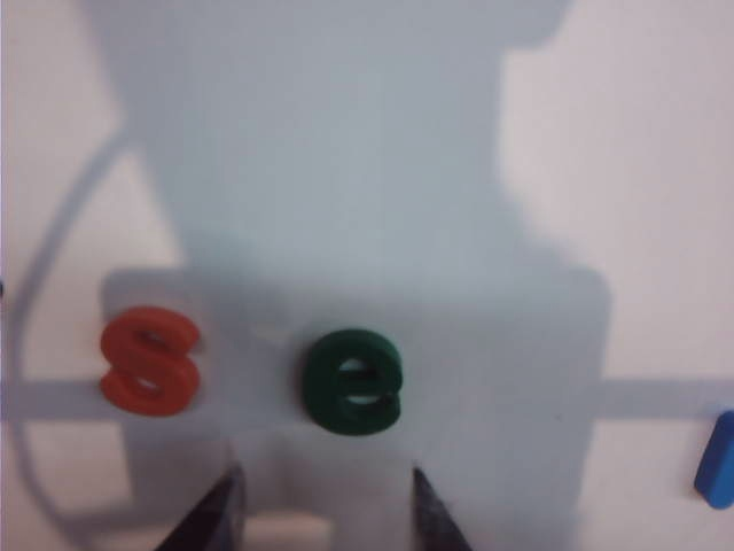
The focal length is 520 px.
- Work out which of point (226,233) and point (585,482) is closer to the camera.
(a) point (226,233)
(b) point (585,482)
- a
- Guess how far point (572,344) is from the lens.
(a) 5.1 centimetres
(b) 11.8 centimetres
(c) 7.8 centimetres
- b
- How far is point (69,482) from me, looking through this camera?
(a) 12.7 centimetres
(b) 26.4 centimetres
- a
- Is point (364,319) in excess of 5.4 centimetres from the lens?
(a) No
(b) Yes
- b
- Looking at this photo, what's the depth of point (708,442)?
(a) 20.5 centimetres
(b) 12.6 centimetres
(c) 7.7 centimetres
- b
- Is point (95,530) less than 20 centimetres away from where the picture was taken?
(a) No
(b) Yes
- b
